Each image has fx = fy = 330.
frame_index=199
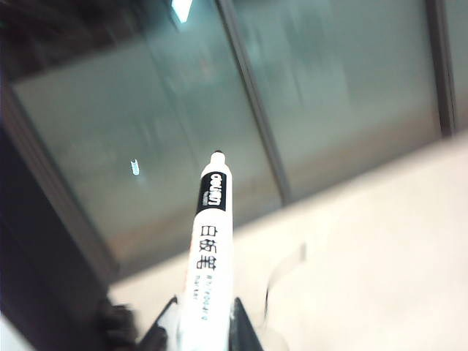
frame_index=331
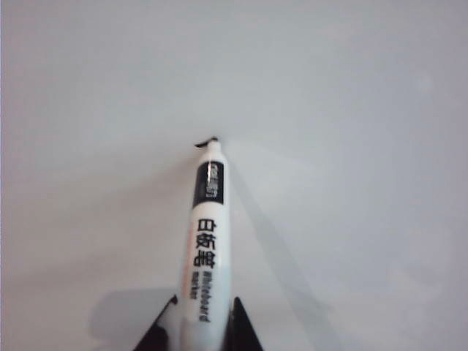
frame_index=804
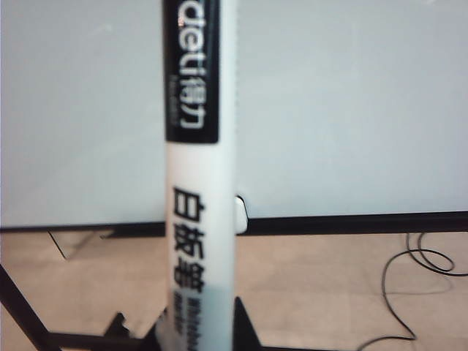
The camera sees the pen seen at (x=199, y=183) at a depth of 0.064 m.
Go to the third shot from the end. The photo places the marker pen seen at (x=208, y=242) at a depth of 0.116 m.
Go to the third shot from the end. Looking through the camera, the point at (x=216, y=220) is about 0.126 m away.
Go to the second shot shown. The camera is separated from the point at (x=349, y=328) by 0.168 m.
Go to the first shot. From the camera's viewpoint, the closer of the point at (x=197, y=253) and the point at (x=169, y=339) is the point at (x=169, y=339).
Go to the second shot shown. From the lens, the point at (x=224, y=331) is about 0.083 m away.
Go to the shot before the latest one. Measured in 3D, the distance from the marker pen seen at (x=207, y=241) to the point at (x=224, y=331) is 0.040 m.
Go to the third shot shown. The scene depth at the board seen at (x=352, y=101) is 0.408 m.
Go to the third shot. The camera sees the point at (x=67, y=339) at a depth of 0.893 m.
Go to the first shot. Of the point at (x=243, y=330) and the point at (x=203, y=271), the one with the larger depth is the point at (x=203, y=271).
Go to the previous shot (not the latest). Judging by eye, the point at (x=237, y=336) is 0.080 m from the camera.
